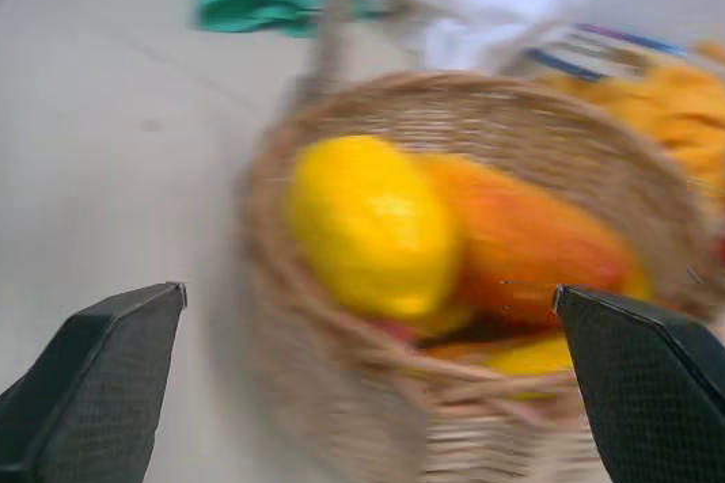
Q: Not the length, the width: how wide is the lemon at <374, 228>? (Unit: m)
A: 0.055 m
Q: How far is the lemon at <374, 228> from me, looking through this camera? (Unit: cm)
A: 18.1 cm
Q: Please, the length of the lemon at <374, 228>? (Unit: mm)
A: 77 mm
